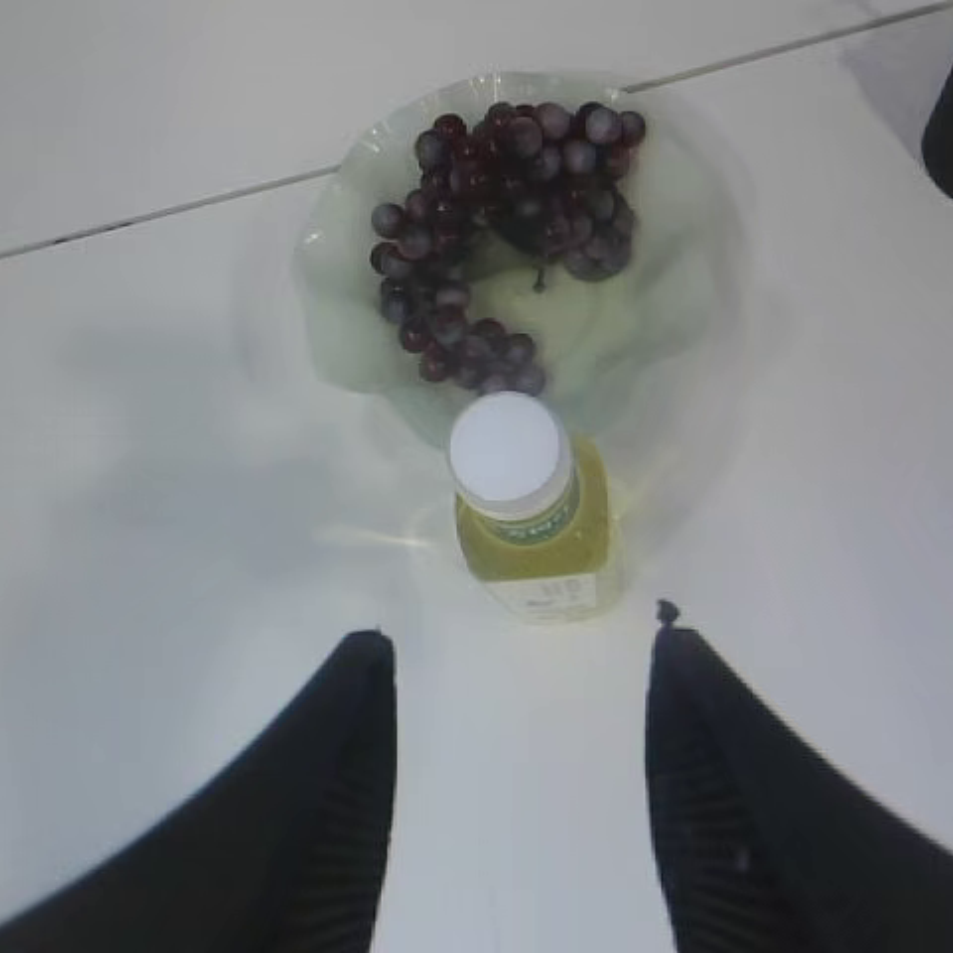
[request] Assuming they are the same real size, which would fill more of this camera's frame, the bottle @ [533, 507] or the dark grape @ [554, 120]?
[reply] the bottle
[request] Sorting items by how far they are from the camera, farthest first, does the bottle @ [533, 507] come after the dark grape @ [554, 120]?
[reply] yes
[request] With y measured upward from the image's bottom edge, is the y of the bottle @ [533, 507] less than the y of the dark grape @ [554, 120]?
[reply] yes
